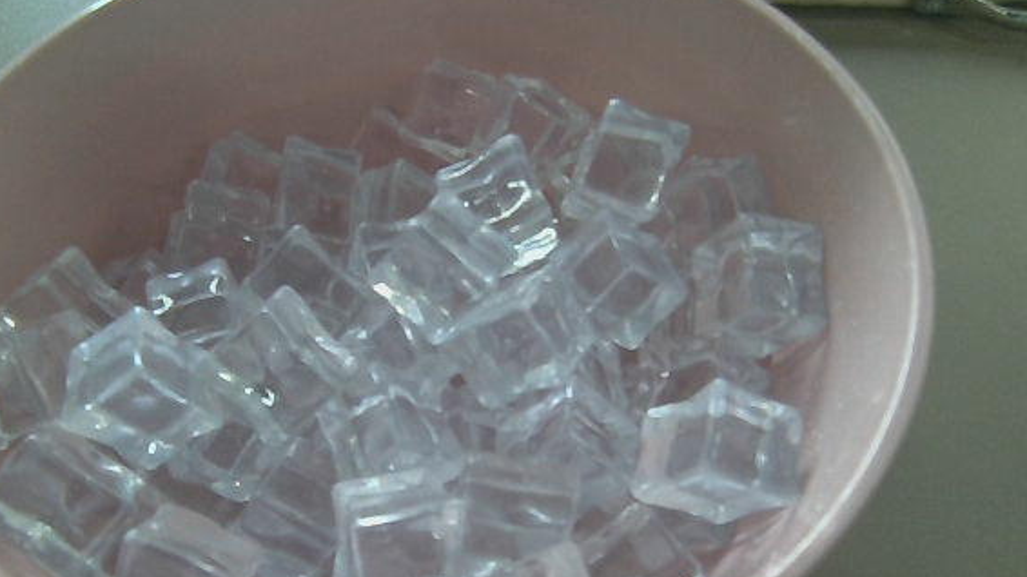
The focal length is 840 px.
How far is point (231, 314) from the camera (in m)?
0.20
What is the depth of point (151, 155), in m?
0.22
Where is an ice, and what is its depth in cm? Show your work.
Pixel: (706, 450)
Edges: (643, 429), (797, 474)
Apparent span = sqrt((797 - 643)^2 + (474 - 429)^2) = 160 px
True span ≈ 2.9 cm
Distance = focal length * true span / apparent span = 840 * 2.9 / 160 = 15.2 cm
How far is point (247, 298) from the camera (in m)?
0.20
